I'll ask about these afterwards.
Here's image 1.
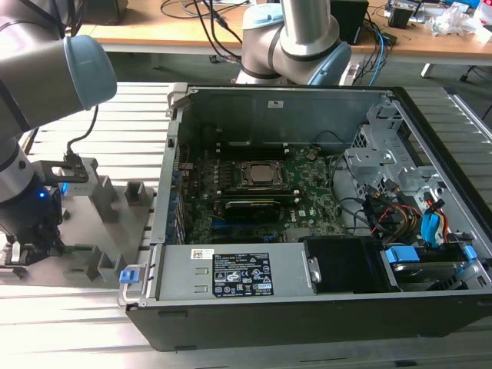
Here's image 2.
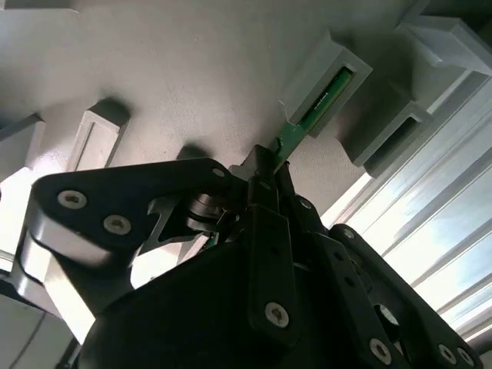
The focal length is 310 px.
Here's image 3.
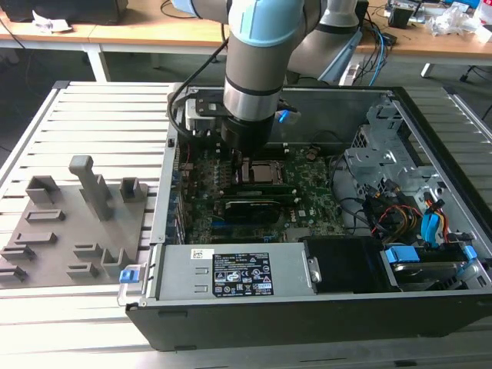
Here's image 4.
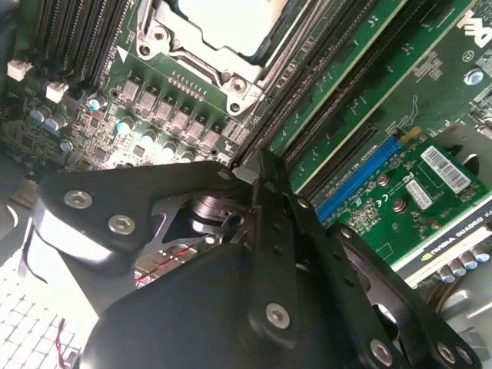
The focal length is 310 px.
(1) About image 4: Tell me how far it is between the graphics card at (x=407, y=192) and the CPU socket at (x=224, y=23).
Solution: Around 120 millimetres
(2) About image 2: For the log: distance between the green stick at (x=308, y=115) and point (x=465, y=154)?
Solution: Around 101 millimetres
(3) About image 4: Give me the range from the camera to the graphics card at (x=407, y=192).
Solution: Around 146 millimetres
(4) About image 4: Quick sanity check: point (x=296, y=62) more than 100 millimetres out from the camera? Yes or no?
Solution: Yes
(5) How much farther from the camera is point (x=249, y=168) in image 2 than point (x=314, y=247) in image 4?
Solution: 44 millimetres
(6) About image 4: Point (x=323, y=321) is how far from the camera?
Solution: Around 77 millimetres
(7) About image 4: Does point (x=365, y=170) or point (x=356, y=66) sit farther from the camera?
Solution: Point (x=365, y=170)
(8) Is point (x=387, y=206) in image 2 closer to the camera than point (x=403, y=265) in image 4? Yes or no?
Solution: No
